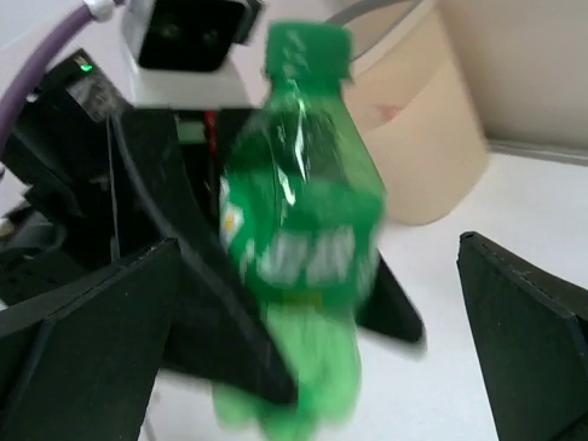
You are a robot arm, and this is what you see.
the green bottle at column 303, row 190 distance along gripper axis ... 1.7 cm
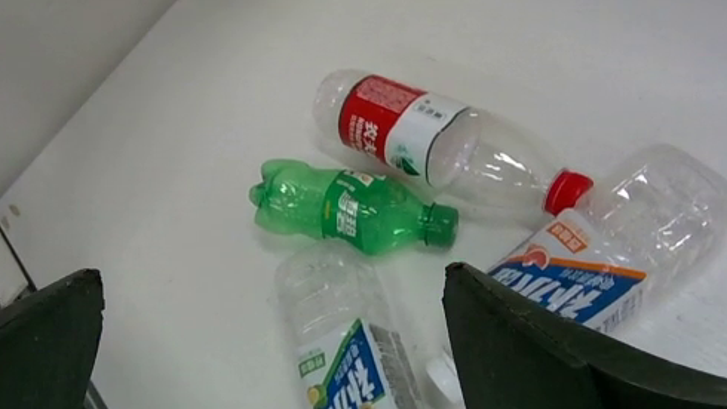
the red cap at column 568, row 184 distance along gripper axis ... 16.3 cm
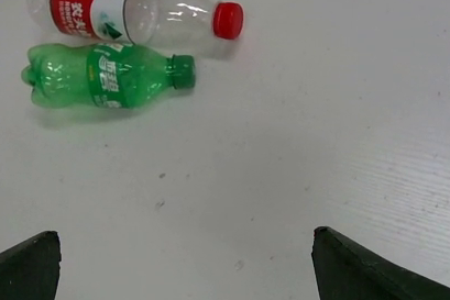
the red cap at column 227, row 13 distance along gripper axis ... 27.3 cm
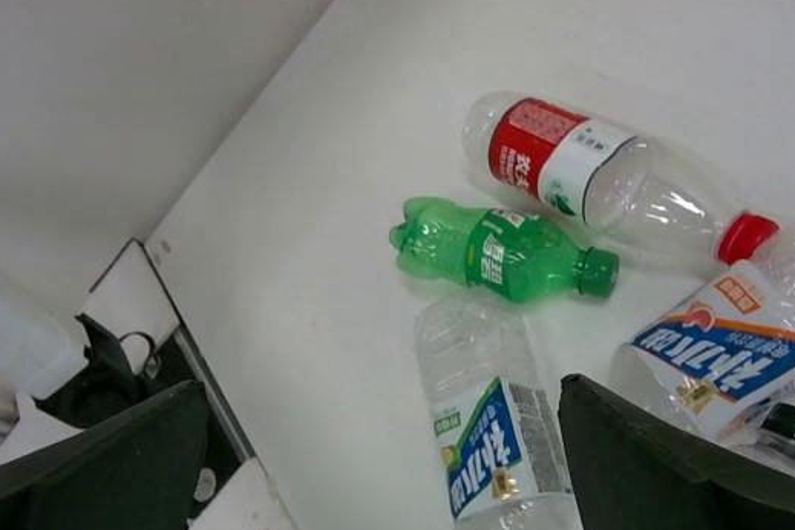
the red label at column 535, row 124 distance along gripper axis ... 27.8 cm
